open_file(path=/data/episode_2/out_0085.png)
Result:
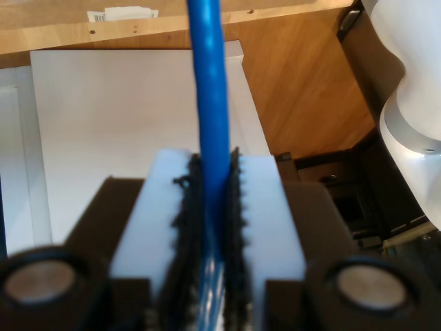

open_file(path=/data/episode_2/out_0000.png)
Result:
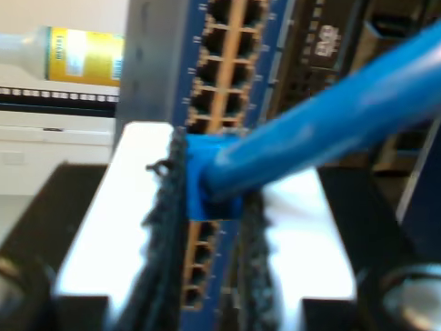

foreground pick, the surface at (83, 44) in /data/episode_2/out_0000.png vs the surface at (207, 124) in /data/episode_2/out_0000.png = The surface at (207, 124) in /data/episode_2/out_0000.png.
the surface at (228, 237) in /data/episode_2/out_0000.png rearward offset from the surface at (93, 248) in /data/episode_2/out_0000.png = 219 mm.
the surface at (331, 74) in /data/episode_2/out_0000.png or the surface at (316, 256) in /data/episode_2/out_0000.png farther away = The surface at (331, 74) in /data/episode_2/out_0000.png.
